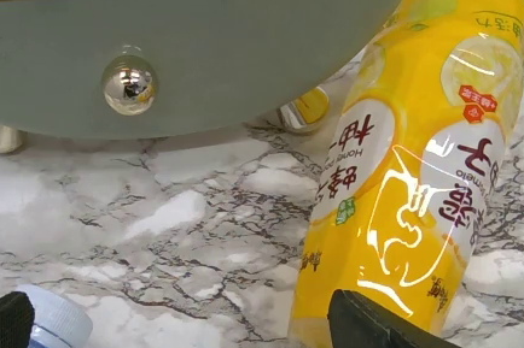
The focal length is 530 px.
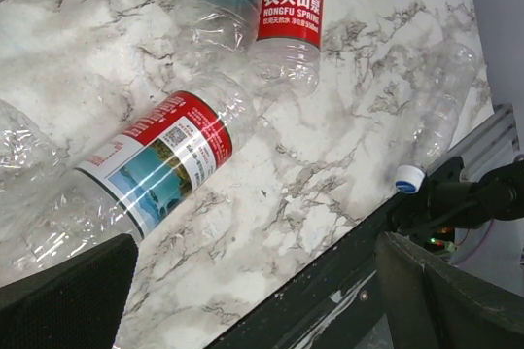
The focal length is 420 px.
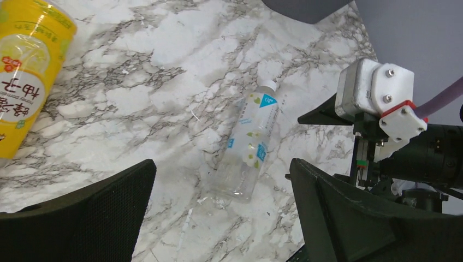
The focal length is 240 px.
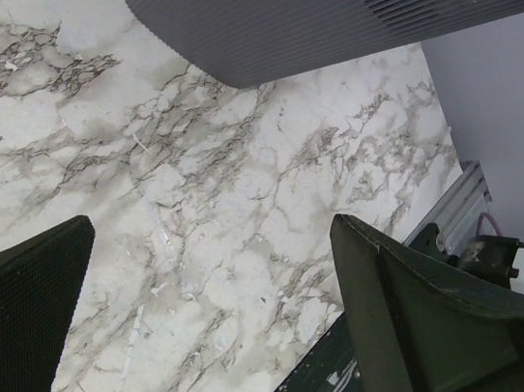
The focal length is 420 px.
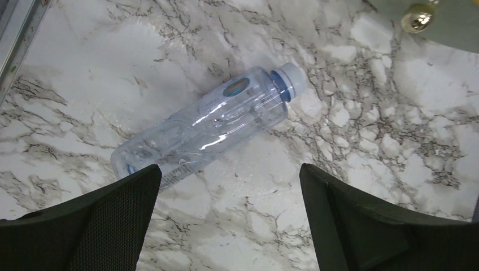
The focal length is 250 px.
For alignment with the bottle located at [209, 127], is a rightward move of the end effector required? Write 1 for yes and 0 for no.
0
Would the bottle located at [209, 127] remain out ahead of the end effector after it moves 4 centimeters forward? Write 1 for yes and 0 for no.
1
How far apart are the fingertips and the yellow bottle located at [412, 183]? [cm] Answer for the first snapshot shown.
8.9
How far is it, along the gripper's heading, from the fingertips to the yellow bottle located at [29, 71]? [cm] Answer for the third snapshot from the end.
12.5
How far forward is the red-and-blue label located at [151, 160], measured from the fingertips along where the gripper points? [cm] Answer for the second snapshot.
10.1
